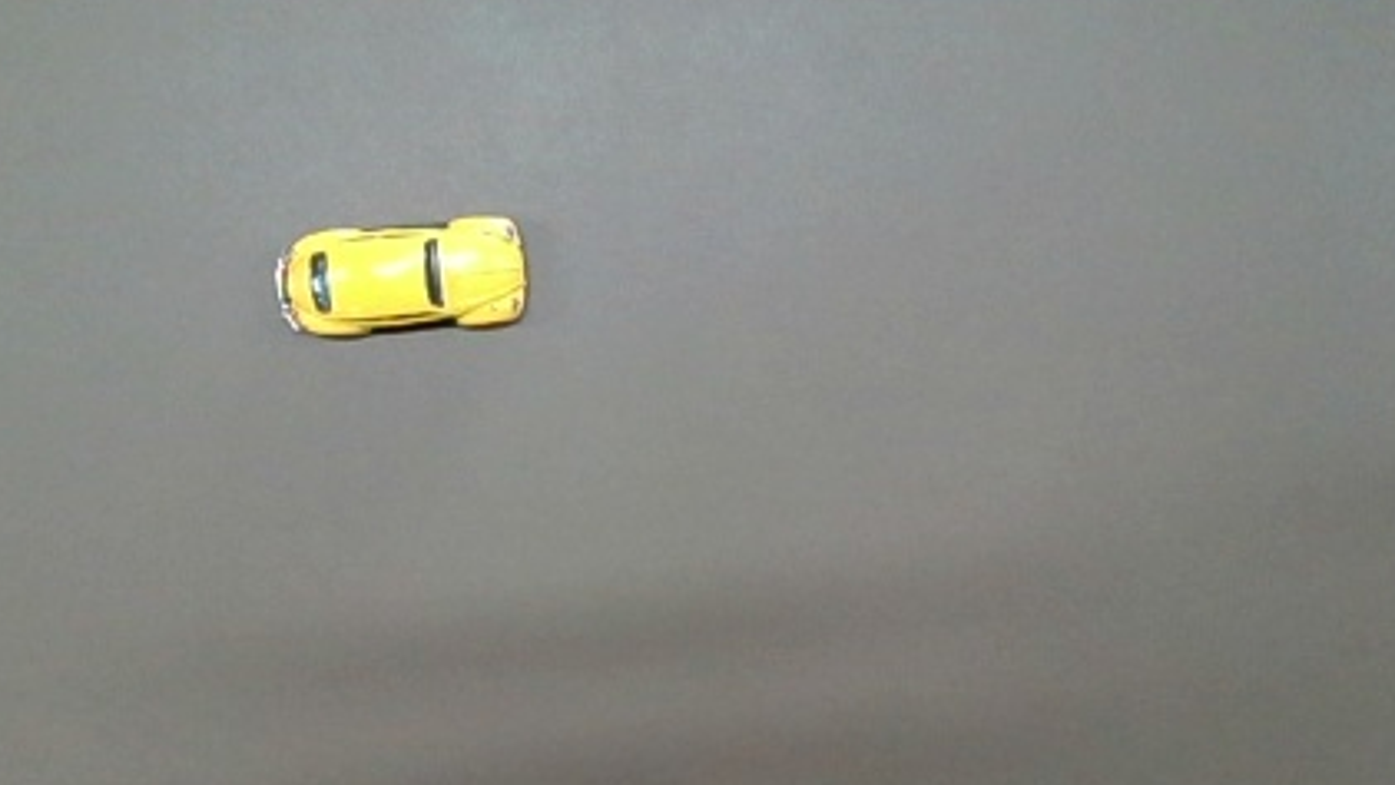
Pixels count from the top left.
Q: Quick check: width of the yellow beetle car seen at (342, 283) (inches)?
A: About 1.6 inches
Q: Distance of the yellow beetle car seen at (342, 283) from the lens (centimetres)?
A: About 55.2 centimetres
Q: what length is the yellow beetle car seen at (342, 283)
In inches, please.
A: About 4.3 inches
